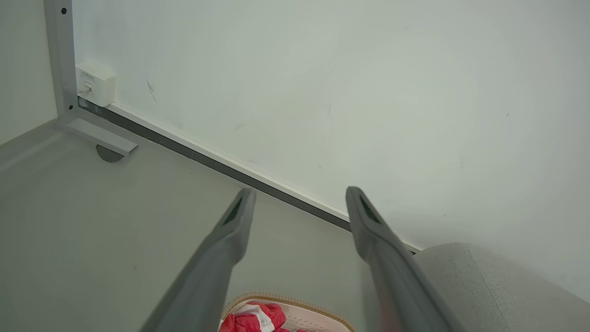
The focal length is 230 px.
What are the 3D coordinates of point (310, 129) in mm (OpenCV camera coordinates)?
(43, -136, 646)

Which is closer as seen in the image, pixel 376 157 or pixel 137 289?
pixel 137 289

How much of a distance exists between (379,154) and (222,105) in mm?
476

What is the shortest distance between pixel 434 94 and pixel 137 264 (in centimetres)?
79.9

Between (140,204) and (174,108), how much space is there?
11.28 inches

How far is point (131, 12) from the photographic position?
0.513 metres

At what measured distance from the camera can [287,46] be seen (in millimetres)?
528

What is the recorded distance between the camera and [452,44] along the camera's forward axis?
489mm

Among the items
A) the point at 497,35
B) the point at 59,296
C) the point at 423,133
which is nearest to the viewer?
the point at 59,296

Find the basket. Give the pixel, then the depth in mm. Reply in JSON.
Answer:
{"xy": [306, 311], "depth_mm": 439}

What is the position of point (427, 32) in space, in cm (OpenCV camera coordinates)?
(29.0, -31.9, 48.3)

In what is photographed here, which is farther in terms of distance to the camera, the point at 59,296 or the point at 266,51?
the point at 266,51

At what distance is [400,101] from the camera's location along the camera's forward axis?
57.5 cm

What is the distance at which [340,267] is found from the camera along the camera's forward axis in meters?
0.734

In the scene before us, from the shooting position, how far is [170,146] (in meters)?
0.724

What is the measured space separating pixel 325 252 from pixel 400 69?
1.887 ft

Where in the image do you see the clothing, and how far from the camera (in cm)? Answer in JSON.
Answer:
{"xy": [250, 318], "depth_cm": 36.7}

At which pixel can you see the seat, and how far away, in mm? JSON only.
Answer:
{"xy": [483, 286], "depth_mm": 464}

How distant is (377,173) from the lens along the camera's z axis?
0.711 metres

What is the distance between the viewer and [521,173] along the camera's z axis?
654 millimetres
